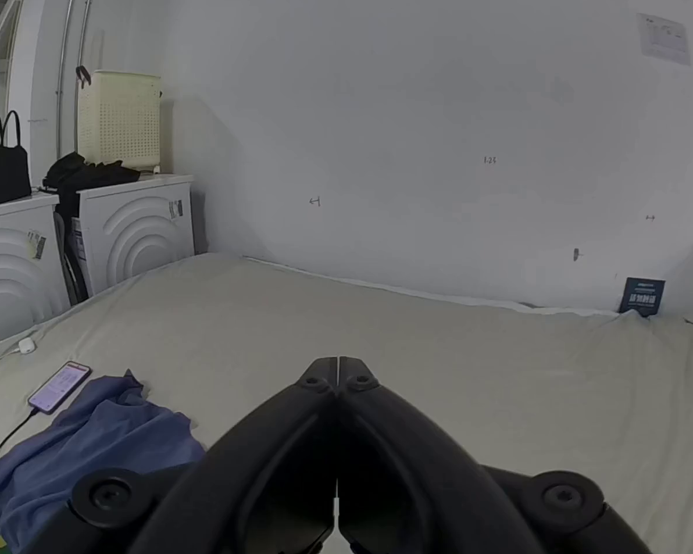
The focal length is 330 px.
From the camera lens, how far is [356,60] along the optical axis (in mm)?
1015

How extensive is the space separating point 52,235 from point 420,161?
128.7 centimetres

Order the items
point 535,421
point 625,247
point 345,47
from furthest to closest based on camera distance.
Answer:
point 345,47
point 625,247
point 535,421

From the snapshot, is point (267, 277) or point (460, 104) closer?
point (460, 104)

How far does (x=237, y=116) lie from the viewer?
1287 millimetres

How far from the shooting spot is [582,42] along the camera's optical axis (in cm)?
69.6

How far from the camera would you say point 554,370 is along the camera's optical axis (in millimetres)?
651

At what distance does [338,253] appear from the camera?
1.29 m

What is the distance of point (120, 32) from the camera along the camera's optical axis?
1.36 metres

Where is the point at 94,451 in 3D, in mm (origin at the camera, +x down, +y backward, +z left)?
(300, -383, 393)

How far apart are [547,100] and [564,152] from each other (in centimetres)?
17.7

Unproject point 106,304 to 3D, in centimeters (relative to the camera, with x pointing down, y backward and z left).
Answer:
(11.2, -83.7, 72.8)

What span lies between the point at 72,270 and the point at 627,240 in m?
1.96

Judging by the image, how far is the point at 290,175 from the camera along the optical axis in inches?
50.19

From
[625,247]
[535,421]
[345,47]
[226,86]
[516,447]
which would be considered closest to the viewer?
[516,447]

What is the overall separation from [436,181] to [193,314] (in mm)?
873

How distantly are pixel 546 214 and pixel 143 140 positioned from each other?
5.646 feet

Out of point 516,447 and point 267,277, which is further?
point 267,277

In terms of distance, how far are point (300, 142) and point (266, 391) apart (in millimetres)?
961

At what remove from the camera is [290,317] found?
89.4 cm

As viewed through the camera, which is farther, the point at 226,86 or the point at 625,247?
the point at 226,86

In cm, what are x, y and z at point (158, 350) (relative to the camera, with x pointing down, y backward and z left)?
(18.7, -68.8, 43.6)

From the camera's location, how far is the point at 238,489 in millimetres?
55
